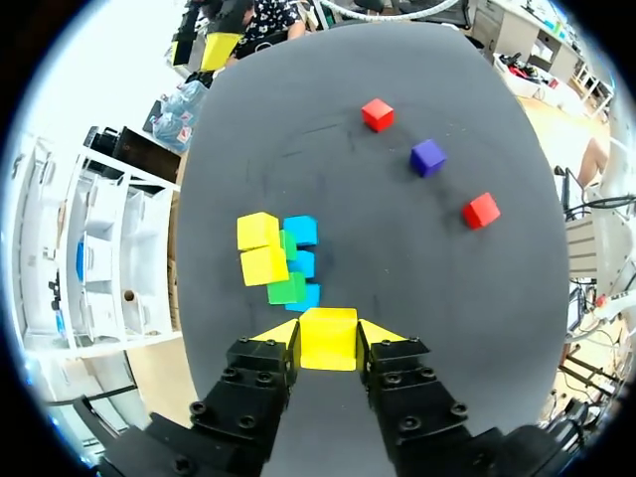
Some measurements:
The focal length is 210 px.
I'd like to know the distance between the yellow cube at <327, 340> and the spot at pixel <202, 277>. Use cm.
approximately 28.0 centimeters
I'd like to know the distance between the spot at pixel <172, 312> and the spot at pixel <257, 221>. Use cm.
approximately 154.2 centimeters
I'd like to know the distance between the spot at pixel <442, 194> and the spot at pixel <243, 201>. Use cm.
approximately 27.4 centimeters
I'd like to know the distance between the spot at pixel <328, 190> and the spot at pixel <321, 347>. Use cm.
approximately 19.8 centimeters
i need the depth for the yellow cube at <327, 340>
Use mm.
approximately 106 millimeters
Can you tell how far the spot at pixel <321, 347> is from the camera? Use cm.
approximately 10.6 centimeters
